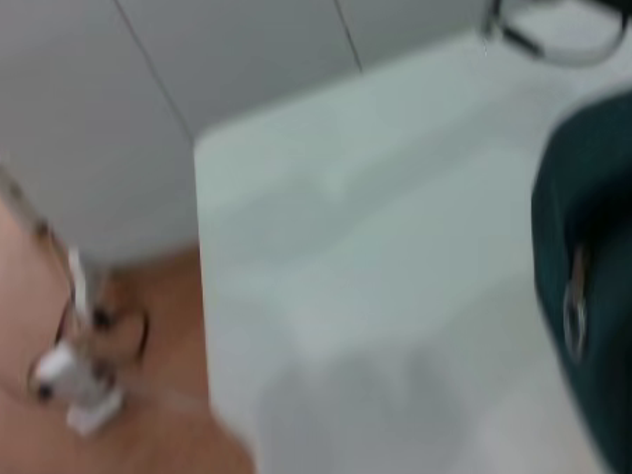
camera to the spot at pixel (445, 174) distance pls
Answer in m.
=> Roughly 0.637 m from the viewpoint.
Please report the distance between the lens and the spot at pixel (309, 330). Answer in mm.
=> I'd say 564 mm.
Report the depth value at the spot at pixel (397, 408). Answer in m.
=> Approximately 0.500 m.
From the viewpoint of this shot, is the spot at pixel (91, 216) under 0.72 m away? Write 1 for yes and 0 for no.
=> 0
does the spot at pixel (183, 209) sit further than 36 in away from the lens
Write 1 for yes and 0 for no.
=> 1
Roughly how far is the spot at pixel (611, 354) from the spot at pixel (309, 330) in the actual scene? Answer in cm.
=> I get 25.1 cm.
